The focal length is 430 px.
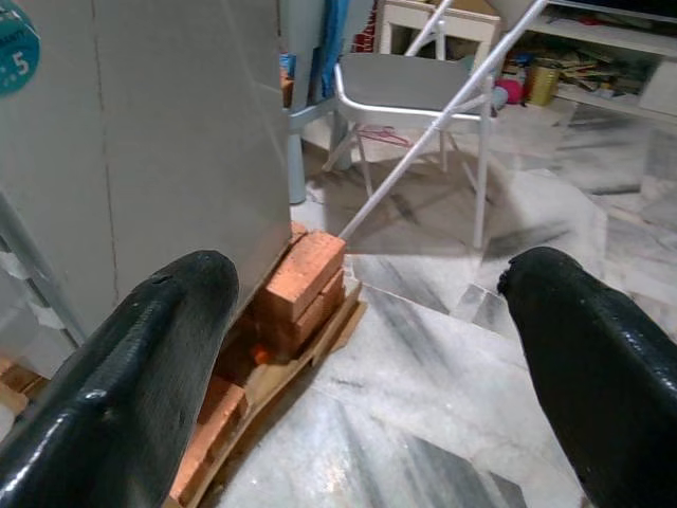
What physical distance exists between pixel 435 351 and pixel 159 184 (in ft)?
2.35

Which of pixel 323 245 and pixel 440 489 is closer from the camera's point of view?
pixel 440 489

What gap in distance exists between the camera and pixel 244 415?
823mm

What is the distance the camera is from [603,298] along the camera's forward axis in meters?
0.07

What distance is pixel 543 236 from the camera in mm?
1289

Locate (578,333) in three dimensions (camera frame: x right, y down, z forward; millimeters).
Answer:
(42, 15, 75)

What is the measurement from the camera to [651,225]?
1354 mm

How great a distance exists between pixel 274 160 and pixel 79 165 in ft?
1.30

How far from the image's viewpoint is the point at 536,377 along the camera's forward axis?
0.09m

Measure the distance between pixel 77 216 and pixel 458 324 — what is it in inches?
33.55

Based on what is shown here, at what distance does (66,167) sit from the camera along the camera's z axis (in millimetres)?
369

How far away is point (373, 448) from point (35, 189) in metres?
0.71

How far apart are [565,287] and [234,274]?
73mm

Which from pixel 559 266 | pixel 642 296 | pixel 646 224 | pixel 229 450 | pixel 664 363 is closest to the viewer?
pixel 664 363

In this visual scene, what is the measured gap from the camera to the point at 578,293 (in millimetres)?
77

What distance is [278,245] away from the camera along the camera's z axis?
2.789ft

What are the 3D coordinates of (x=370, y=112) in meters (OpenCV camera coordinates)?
(0.075, -0.302, 0.957)

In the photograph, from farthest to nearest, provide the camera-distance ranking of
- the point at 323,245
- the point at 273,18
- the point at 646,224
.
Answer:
1. the point at 646,224
2. the point at 323,245
3. the point at 273,18

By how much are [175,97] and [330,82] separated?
2.525 feet

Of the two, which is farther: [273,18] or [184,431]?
[273,18]

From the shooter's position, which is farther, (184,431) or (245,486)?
(245,486)

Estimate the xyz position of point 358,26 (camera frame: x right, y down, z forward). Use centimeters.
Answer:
(5.9, -62.0, 120.1)

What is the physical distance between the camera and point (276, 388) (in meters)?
0.80
